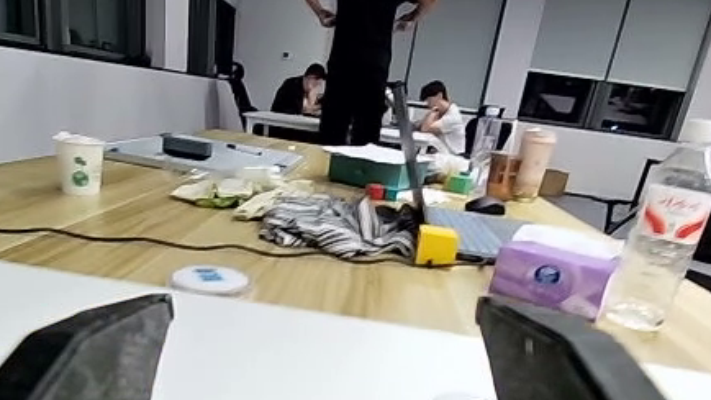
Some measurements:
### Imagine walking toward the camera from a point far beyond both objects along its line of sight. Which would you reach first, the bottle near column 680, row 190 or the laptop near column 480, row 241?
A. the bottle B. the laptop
B.

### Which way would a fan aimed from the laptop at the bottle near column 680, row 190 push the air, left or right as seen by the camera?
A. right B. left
A.

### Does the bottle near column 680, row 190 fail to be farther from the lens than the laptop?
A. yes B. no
A.

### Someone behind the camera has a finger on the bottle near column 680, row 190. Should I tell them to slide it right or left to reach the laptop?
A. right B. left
B.

